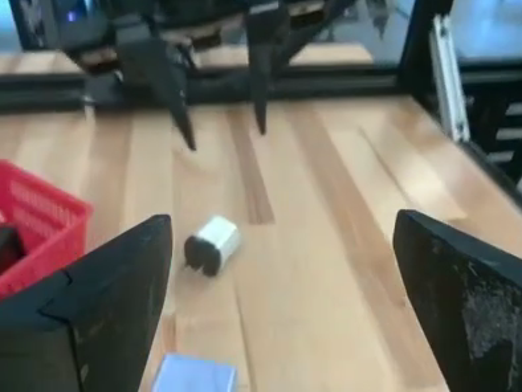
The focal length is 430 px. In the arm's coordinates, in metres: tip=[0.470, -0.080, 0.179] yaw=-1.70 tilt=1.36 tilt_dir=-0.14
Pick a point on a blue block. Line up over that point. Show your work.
Blue block: pixel (183, 367)
Spot straight below the gripper: below the picture
Error right in the picture ≈ -0.044 m
Error up in the picture ≈ 0.059 m
Picture right, in the arm's axes = (cos(yaw), sin(yaw)) = (cos(-1.70), sin(-1.70)) = (-0.129, -0.992)
Picture up, in the arm's axes = (-sin(yaw), cos(yaw)) = (0.992, -0.129)
Move = error right × picture right + error up × picture up = -0.044 × (-0.129, -0.992) + 0.059 × (0.992, -0.129) = (0.064, 0.036) m
New position = tip + move = (0.470, -0.080) + (0.064, 0.036) = (0.534, -0.044) m
Length of the move = √(0.064² + 0.036²) = 0.073 m
Already lined up (within 0.02 m)? 0.073 ≥ 0.02, so no
